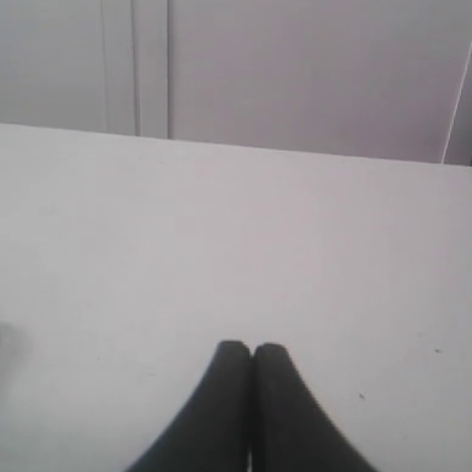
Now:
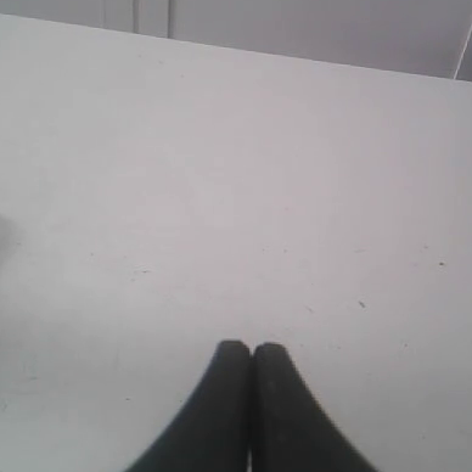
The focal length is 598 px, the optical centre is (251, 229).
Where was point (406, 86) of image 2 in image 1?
[394, 175]
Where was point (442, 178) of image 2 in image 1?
[433, 264]
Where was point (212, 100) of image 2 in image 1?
[210, 199]
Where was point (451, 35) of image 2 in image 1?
[437, 120]
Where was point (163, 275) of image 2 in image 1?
[168, 376]
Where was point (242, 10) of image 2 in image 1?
[237, 107]
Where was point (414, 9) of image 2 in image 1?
[398, 98]
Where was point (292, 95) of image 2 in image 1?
[286, 189]
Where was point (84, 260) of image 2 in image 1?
[92, 366]
